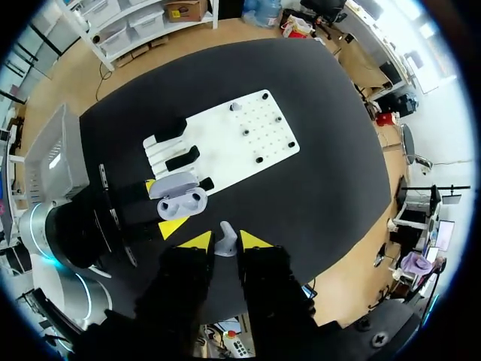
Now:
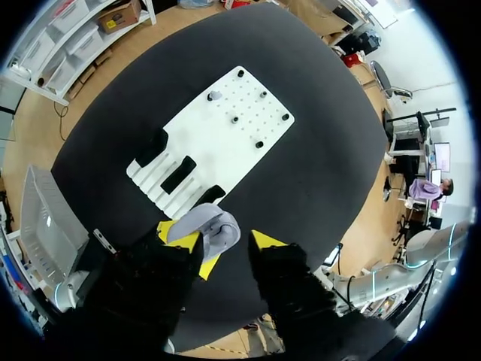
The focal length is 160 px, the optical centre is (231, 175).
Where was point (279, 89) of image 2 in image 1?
[294, 119]
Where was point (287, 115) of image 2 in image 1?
[293, 143]
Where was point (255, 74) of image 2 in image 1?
[278, 101]
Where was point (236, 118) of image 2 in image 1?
[247, 131]
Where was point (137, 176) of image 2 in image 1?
[150, 149]
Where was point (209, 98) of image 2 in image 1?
[230, 108]
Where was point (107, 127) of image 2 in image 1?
[141, 101]
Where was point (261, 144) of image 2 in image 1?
[261, 159]
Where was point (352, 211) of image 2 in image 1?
[332, 256]
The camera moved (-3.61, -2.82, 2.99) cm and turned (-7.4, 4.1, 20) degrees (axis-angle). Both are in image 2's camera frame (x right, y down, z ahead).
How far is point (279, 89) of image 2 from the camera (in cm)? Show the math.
Match in image 1: (294, 119)
Lens distortion: too large to triangulate
Estimated depth ≈ 28.6 cm
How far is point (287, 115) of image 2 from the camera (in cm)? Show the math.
Match in image 1: (293, 143)
Lens distortion: too large to triangulate
Estimated depth ≈ 27.3 cm
